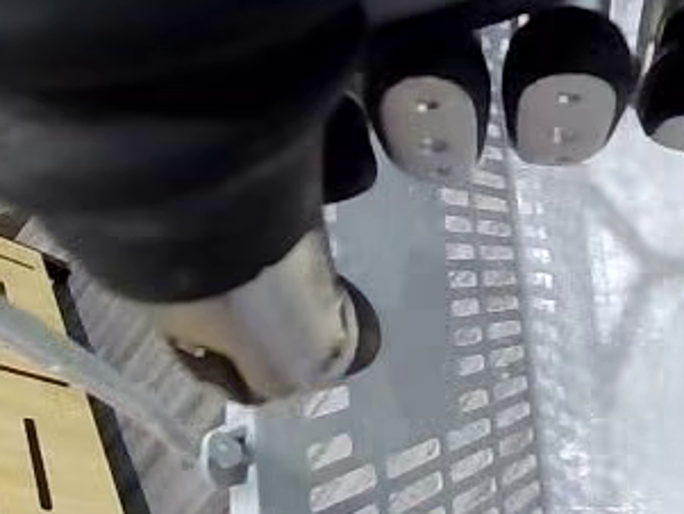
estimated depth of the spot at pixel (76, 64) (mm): 55
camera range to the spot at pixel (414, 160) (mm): 103
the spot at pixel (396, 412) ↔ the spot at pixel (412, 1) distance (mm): 211
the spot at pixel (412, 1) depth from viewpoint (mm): 77
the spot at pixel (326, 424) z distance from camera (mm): 239
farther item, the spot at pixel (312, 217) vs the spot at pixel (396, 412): spot at pixel (396, 412)
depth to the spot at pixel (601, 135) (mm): 96
